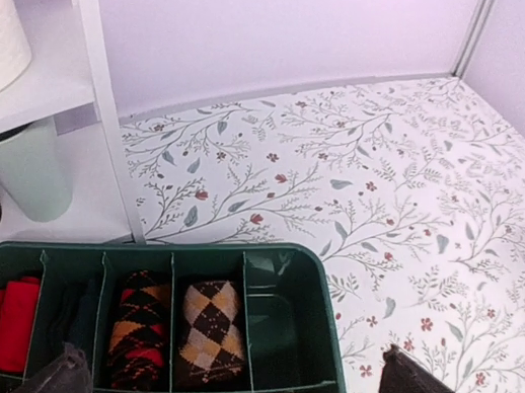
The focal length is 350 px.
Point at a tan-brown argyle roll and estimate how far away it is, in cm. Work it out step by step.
Pixel: (212, 327)
Opposite edges: (179, 333), (241, 333)
Apparent size = 241 - 179 = 62 px
Actual size: about 4.9 cm
Depth = focal length * actual size / apparent size = 350 * 4.9 / 62 = 27.7 cm
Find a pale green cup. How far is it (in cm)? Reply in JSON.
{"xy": [30, 170], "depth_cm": 28.2}
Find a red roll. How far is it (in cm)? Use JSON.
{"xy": [7, 323], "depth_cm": 23.7}
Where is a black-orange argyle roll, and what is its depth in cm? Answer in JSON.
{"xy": [136, 327], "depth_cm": 25.2}
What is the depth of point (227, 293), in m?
0.275
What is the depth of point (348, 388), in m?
0.283
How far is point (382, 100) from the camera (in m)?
0.588
